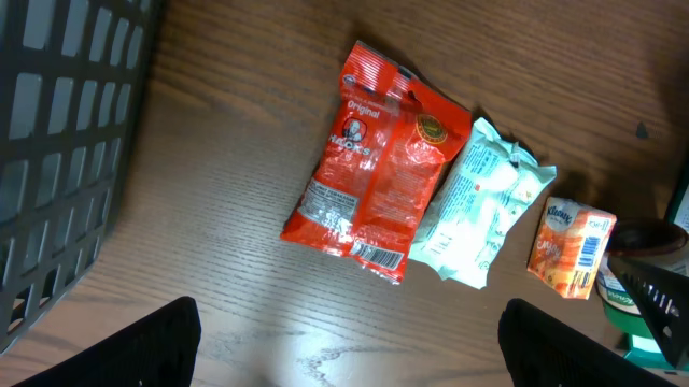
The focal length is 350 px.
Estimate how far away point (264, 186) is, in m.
0.296
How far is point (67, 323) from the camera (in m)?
0.310
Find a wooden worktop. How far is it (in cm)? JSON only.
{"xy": [215, 301], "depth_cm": 31.6}
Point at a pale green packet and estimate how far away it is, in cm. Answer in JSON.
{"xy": [480, 210], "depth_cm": 28.6}
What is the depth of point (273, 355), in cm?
33.4
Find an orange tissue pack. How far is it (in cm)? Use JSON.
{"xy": [570, 249], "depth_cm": 27.8}
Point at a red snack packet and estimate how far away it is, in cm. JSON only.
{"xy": [376, 161], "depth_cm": 26.5}
